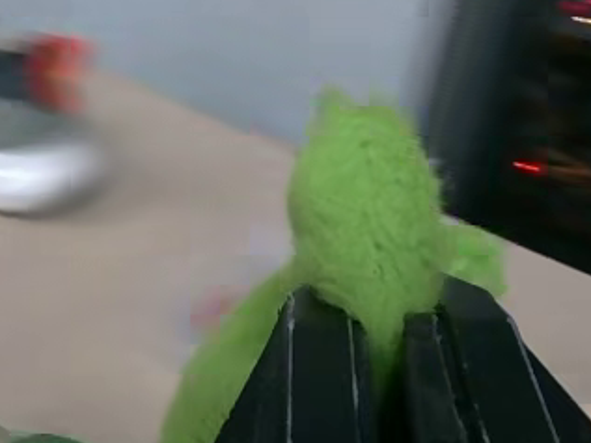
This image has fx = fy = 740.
**Question:** Tell me the distance between the camera and the green plush keychain located at [366, 216]. Give it in mm. No need to be exact. Digits only.
**Answer:** 84

**Question:** The green plush keychain located at [366, 216] to the surface at [586, 427], how far, in mm? No need to be exact. Digits only.
**Answer:** 32

**Question:** Depth estimate for the surface at [243, 60], please. Give it in mm. No need to be exact. Digits only.
**Answer:** 843

**Question:** Quick check: how far is the surface at [435, 107] from the surface at [243, 60], in mm? No need to be exact. Digits only.
**Answer:** 225

**Question:** Guess how far the surface at [293, 296] is from the lens. Give it in mm. No need to be exact. Digits only.
**Answer:** 81

**Question:** Verify: the surface at [586, 427] has smaller depth from the camera than the surface at [435, 107]. Answer yes or no.
**Answer:** yes

**Question:** distance camera the surface at [496, 8]
Give it in mm. No need to be exact. Digits only.
**Answer:** 775

